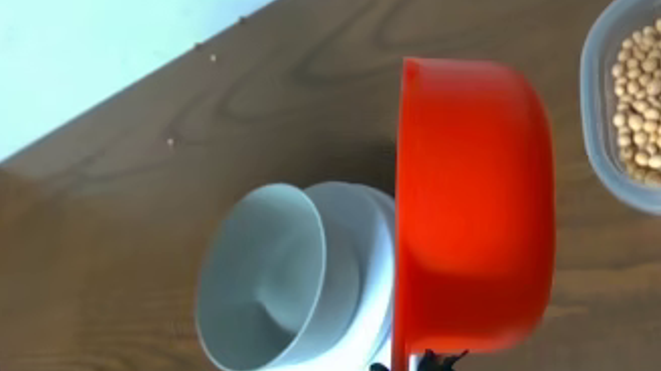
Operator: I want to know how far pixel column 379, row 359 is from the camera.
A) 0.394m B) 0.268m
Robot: A
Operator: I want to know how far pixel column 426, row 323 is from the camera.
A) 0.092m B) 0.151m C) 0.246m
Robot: A
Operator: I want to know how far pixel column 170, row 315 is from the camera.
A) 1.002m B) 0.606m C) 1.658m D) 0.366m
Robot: B
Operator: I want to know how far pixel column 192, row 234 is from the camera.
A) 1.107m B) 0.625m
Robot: B
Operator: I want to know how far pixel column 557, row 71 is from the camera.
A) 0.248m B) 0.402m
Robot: B
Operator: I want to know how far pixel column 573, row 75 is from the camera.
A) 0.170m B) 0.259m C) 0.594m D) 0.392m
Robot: D
